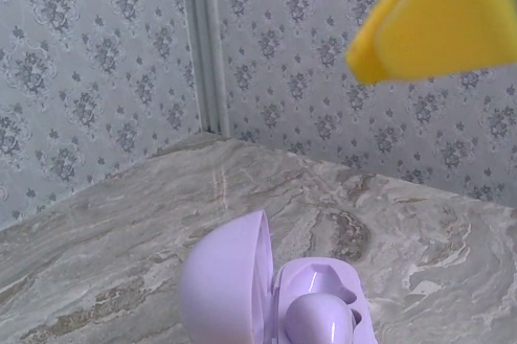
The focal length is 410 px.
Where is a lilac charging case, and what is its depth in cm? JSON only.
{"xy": [234, 303], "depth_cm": 6.4}
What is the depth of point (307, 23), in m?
0.659
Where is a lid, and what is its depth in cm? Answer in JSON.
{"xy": [227, 269], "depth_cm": 6.7}
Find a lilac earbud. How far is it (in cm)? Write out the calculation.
Position in the image: (318, 318)
Edges: (286, 331), (353, 331)
Apparent size = 353 - 286 = 67 px
True size ≈ 1.2 cm
Depth = focal length * true size / apparent size = 410 * 1.2 / 67 = 7.3 cm
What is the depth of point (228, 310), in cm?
6.4
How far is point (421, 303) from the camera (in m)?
0.427
